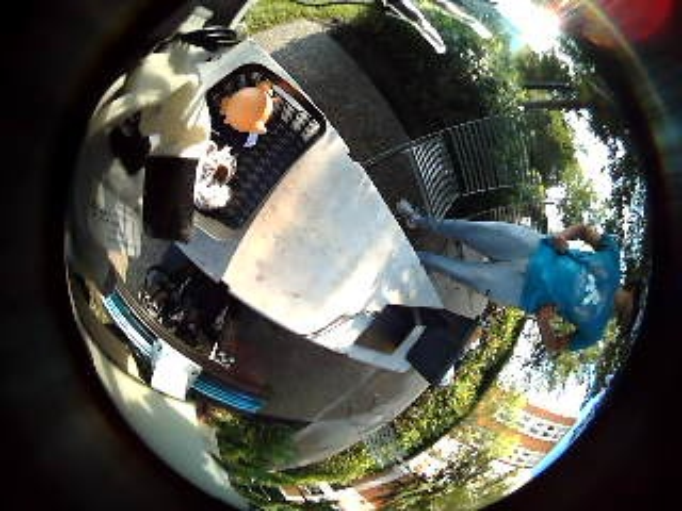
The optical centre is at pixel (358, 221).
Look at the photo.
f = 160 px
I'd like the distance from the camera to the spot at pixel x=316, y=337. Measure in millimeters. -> 561
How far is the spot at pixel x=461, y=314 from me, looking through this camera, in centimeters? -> 228.3
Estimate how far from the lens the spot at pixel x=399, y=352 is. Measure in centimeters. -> 85.8
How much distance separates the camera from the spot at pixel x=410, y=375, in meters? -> 2.050
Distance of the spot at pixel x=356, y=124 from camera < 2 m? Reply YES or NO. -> YES
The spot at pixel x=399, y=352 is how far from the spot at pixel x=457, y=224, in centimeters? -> 89.6
